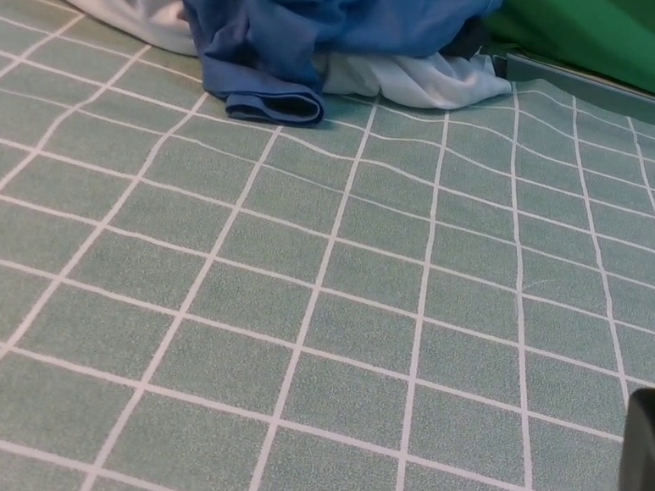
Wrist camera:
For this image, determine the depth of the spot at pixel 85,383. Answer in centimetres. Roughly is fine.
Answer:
28
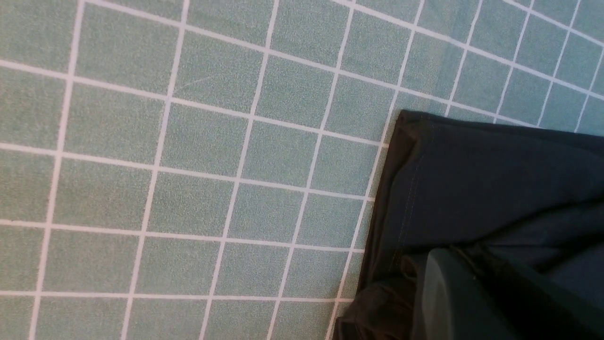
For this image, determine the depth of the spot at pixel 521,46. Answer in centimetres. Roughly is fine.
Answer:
32
